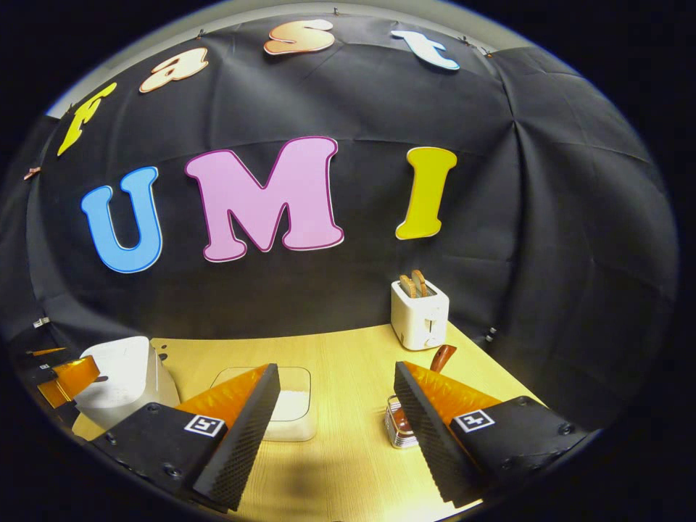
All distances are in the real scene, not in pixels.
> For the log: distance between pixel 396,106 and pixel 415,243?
441 millimetres
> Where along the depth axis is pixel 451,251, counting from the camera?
700 millimetres
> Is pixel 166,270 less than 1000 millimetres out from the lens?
Yes
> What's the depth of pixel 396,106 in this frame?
463 millimetres
